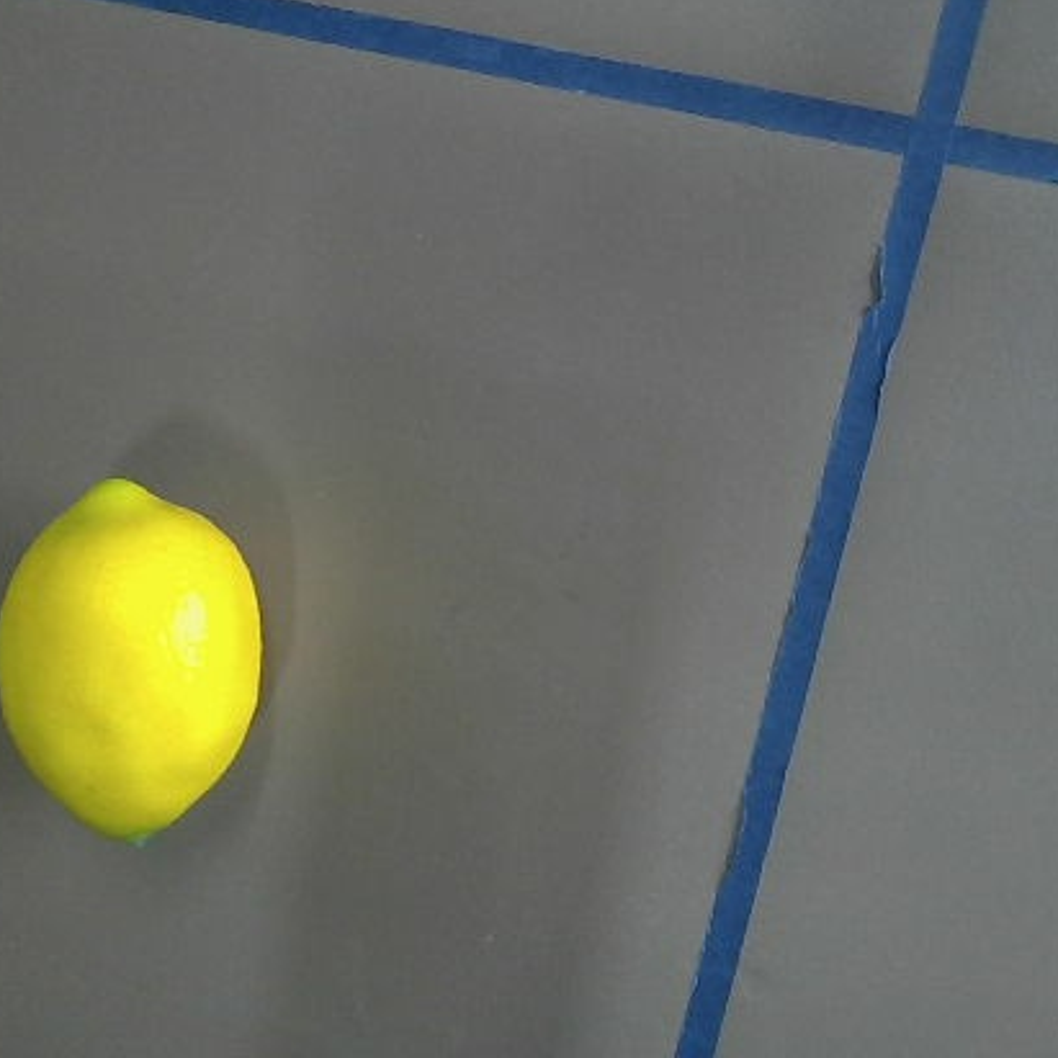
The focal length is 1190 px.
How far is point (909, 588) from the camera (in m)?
0.311
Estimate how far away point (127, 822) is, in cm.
29.9
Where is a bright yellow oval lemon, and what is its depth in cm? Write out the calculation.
Position in the image: (129, 639)
Edges: (25, 760), (236, 549)
Apparent span = √((236 − 25)² + (760 − 549)²) = 298 px
Physical span ≈ 7.2 cm
Depth = focal length × physical span / apparent span = 1190 × 7.2 / 298 = 28.8 cm
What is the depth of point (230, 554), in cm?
31.4
